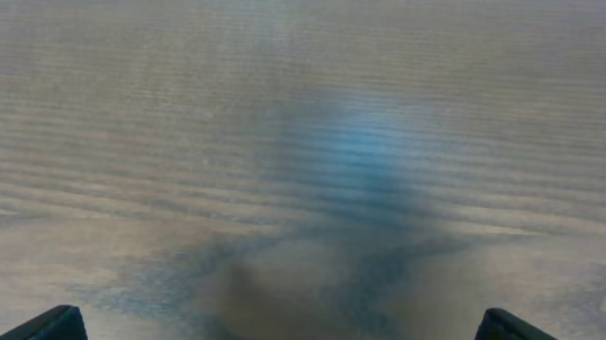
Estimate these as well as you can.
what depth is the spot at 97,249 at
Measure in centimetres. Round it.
Roughly 20 centimetres.
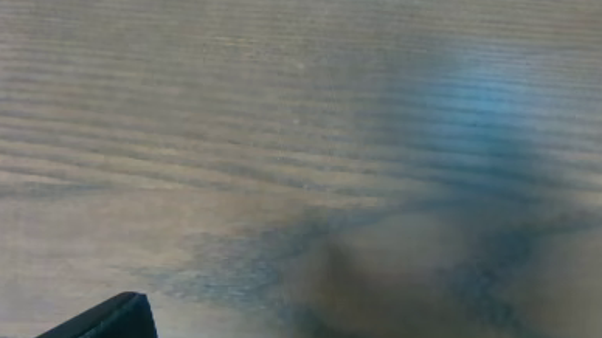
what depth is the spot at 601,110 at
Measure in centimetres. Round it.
Roughly 21 centimetres.
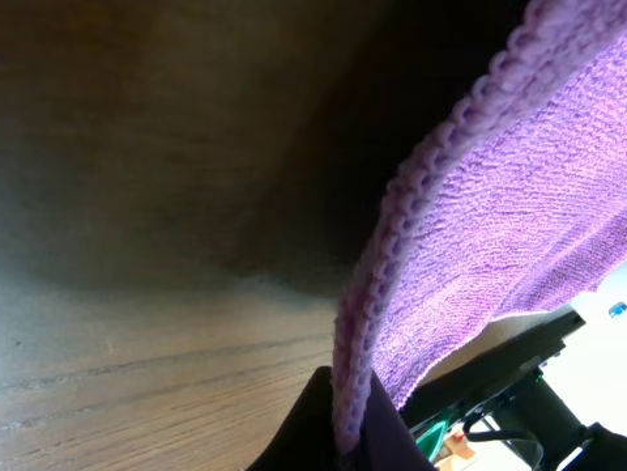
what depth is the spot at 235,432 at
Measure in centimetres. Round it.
Roughly 14 centimetres.
